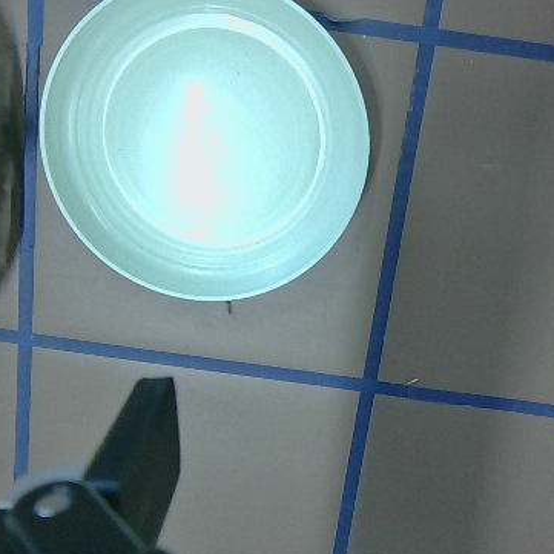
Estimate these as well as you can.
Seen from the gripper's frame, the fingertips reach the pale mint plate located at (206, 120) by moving 10 cm left, 4 cm up and 29 cm forward.
